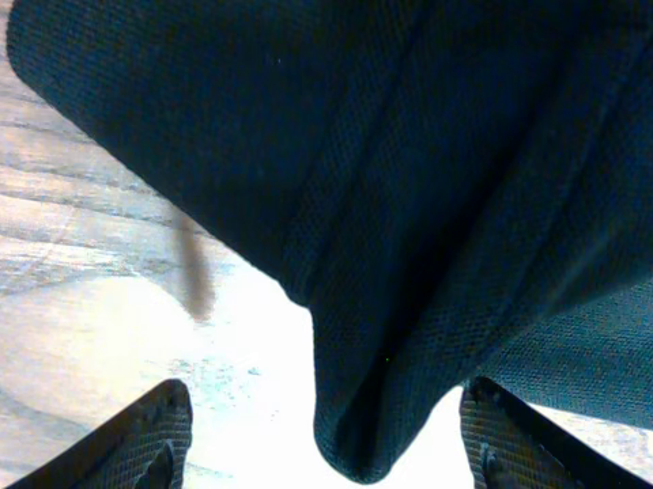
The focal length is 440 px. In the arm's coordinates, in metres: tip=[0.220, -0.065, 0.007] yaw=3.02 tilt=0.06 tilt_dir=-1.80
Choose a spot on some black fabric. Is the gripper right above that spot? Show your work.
Black fabric: at (470, 162)
Spot straight below the gripper: (322, 400)
Error right in the picture ≈ 0.028 m
Error up in the picture ≈ 0.050 m
Picture right, in the arm's axes = (cos(yaw), sin(yaw)) = (cos(3.02), sin(3.02)) = (-0.993, 0.121)
Picture up, in the arm's axes = (-sin(yaw), cos(yaw)) = (-0.121, -0.993)
Move = error right × picture right + error up × picture up = 0.028 × (-0.993, 0.121) + 0.050 × (-0.121, -0.993) = (-0.034, -0.046) m
Goal = tip + move = (0.220, -0.065) + (-0.034, -0.046) = (0.186, -0.111) m
Length of the move = √((-0.034)² + (-0.046)²) = 0.057 m
Lined up (within 0.02 m)? 0.057 ≥ 0.02, so no
